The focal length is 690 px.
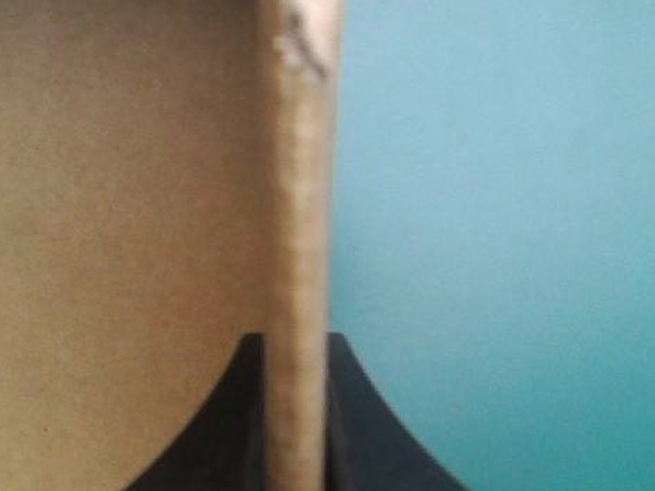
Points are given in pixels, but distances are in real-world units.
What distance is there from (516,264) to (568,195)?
0.034 metres

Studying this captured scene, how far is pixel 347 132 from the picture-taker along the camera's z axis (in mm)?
272

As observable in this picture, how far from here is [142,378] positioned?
17.2cm

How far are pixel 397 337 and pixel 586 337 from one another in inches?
2.97

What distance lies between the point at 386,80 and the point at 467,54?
0.111ft

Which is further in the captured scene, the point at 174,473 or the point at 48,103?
the point at 48,103

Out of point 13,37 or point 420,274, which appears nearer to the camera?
point 13,37

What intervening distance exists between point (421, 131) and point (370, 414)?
0.196 meters

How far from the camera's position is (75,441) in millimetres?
175

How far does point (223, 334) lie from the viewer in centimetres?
17.0

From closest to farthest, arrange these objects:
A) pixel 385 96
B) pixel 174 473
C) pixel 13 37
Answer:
pixel 174 473
pixel 13 37
pixel 385 96

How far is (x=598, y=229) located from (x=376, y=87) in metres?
0.105

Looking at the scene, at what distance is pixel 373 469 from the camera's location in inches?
3.16

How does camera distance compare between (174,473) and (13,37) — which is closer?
(174,473)

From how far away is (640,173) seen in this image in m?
0.284

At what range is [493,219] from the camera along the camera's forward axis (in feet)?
0.917

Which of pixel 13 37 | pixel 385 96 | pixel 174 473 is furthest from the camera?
pixel 385 96

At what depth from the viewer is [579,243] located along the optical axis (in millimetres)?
284

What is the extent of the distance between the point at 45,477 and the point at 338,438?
122 mm

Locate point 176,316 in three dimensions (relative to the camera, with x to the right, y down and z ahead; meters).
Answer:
(-0.037, 0.017, 0.168)

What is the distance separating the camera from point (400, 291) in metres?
0.278

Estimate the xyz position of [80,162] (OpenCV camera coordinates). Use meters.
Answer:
(-0.057, -0.019, 0.156)

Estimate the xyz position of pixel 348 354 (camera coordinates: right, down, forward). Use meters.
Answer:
(0.003, 0.017, 0.111)
